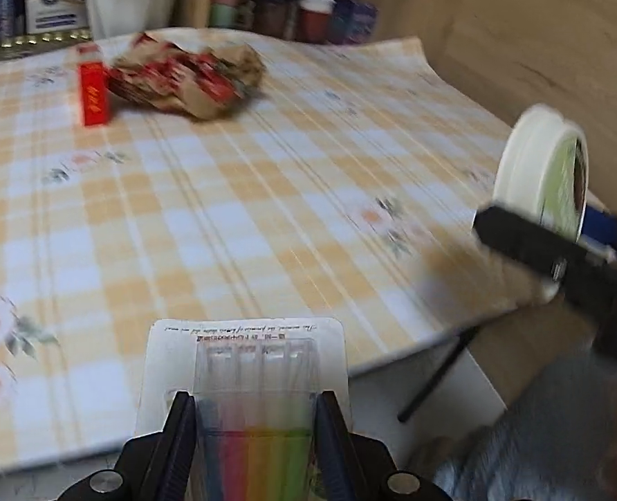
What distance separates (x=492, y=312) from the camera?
10.90 inches

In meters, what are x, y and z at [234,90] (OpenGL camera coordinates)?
(-0.064, 0.147, -0.366)

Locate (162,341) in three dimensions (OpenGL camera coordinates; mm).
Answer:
(-51, -32, -141)

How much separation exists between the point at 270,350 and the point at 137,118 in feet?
1.025

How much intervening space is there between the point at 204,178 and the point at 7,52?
1.918ft

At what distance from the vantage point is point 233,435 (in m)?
0.109

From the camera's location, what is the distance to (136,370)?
0.591ft

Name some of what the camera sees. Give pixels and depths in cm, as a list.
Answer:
- candle pack (249, 456): 10.7 cm
- tabletop (48, 221): 23.8 cm

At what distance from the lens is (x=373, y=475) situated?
0.248 ft

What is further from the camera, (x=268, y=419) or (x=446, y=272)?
(x=446, y=272)

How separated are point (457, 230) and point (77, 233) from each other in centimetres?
28.9

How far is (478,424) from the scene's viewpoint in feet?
2.572

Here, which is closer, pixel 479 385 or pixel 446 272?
pixel 446 272

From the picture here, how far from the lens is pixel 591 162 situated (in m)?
0.612

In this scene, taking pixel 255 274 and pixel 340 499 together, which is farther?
pixel 255 274

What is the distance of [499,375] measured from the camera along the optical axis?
85.8 centimetres

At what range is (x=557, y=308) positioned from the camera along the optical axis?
720 millimetres

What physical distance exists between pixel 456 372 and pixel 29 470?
0.884 meters
